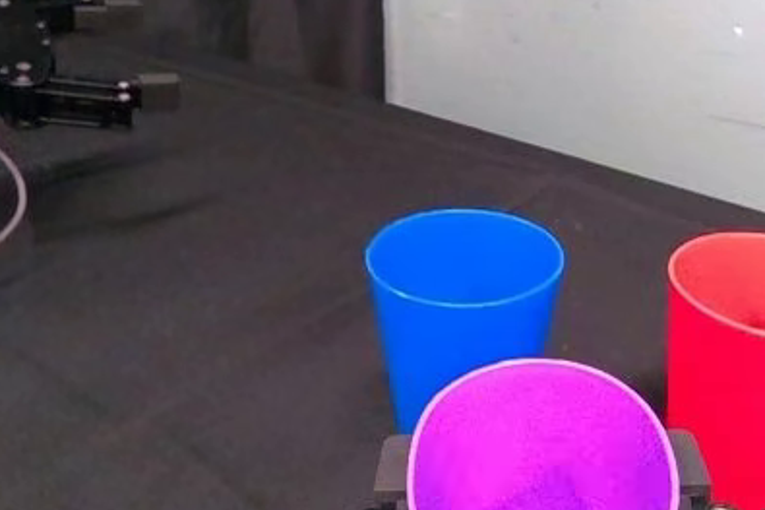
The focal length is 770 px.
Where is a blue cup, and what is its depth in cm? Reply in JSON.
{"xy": [463, 280], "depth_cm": 28.4}
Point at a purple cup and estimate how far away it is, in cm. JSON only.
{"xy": [545, 483], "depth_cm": 18.9}
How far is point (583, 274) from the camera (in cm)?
40.1
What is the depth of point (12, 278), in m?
0.379
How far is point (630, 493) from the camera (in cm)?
17.8
